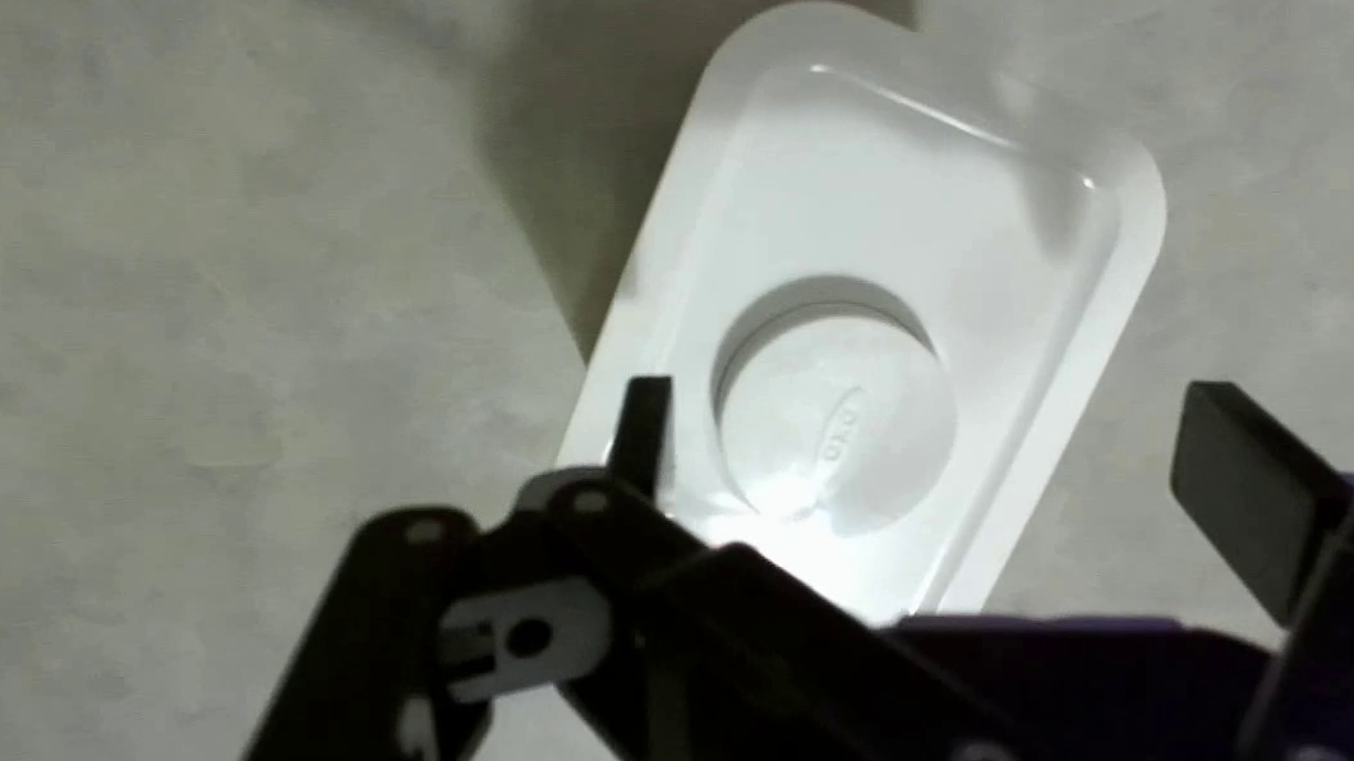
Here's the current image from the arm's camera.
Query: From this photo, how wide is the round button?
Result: 53 millimeters
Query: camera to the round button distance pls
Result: 200 millimeters
